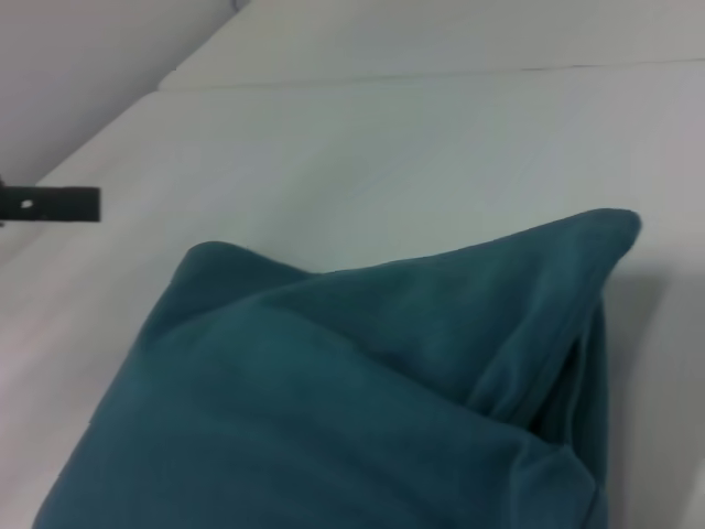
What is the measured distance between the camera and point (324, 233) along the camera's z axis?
43.9 cm

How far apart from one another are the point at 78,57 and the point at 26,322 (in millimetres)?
458

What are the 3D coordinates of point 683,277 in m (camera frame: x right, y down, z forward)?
(0.137, 0.004, 0.285)

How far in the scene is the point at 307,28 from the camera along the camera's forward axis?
77.0 cm

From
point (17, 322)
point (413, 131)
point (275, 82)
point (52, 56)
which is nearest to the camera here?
point (413, 131)

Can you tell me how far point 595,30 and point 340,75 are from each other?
0.778 feet

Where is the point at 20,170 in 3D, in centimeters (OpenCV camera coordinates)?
(-43.0, -12.3, 85.6)

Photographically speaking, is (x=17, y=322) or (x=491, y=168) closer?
(x=491, y=168)

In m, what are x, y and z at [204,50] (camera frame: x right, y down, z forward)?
(-0.208, -0.292, 0.903)

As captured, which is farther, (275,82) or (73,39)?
(73,39)

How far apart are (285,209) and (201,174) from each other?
0.154m

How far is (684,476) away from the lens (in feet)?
0.743

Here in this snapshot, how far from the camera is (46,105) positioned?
85.8 cm

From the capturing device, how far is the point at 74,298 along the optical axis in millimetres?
541

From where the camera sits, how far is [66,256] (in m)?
0.611

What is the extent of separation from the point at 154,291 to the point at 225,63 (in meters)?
0.423

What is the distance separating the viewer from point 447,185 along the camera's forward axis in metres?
0.414

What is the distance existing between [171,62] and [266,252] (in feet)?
1.957

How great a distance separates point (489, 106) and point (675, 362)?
0.251 metres

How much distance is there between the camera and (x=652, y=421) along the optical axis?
9.64 inches

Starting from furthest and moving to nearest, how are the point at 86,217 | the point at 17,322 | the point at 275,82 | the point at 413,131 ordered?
the point at 275,82
the point at 17,322
the point at 413,131
the point at 86,217

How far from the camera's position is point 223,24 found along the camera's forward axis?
0.979 metres
